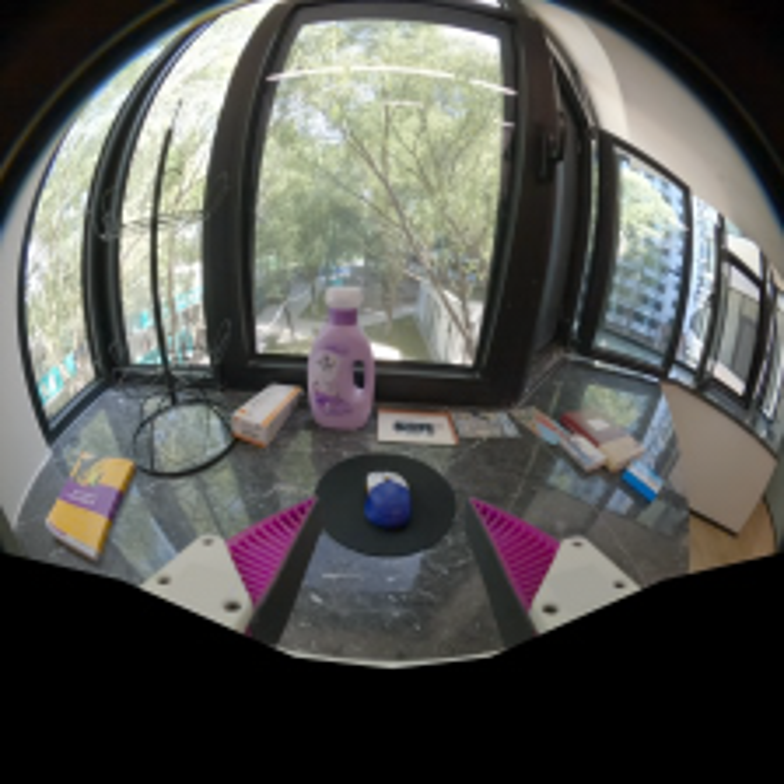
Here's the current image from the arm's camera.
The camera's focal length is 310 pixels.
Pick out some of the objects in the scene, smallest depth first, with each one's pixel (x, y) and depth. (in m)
- blue and white mouse: [386, 502], 0.395 m
- round black mat: [337, 502], 0.436 m
- black wire stand: [180, 432], 0.523 m
- white and orange box: [267, 411], 0.547 m
- purple detergent bottle: [334, 400], 0.573 m
- white card: [393, 425], 0.631 m

